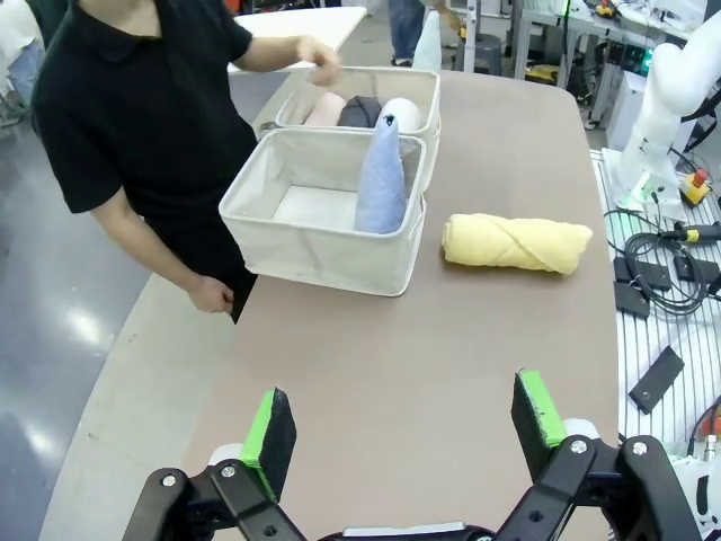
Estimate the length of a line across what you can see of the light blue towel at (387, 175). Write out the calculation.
Physical size ≈ 6.2 cm
Edges: (362, 172), (403, 177)
Size in the image = √((403 − 362)² + (177 − 172)²) = 41 px
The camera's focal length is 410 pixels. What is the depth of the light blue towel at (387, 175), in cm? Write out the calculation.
Distance = focal length × physical size ÷ size in the image = 410 × 6.2 ÷ 41 = 62.0 cm
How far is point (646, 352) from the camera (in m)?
0.671
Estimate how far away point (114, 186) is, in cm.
58.5
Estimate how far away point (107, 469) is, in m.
1.309
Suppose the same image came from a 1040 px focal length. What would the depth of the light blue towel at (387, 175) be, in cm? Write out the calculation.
Distance = focal length × physical size ÷ size in the image = 1040 × 6.2 ÷ 41 = 157.3 cm
